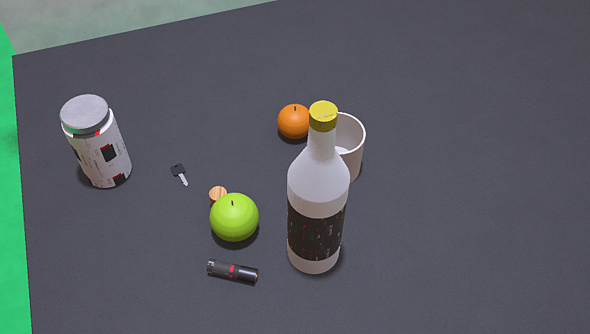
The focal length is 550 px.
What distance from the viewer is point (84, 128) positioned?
2.522 ft

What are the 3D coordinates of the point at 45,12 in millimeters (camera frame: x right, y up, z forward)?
(-502, 311, 1115)

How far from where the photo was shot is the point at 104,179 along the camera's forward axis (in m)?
0.858

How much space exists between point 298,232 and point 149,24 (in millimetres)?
718

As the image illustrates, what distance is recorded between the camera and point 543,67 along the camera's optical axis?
106.4 centimetres

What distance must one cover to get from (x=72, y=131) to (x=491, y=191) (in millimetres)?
642

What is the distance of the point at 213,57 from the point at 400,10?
16.04 inches

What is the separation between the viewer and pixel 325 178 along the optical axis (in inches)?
24.91

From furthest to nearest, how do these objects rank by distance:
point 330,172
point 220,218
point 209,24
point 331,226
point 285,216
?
point 209,24 > point 285,216 > point 220,218 > point 331,226 > point 330,172

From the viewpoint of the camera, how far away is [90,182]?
34.63 inches

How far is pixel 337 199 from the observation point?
2.151 feet

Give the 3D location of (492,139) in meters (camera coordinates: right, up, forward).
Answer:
(0.339, 0.047, 0.953)

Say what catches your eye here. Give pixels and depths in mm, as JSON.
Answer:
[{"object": "key", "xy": [179, 172], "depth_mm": 899}, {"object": "jar", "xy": [96, 140], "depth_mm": 790}, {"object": "battery", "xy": [232, 271], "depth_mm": 776}, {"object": "bottle", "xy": [317, 195], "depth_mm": 644}]

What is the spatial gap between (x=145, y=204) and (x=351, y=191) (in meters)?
0.323

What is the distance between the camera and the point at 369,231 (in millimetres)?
840

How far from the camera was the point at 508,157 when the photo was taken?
0.929m

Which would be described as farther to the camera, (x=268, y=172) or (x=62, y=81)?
(x=62, y=81)

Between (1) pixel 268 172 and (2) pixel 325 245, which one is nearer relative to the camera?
(2) pixel 325 245
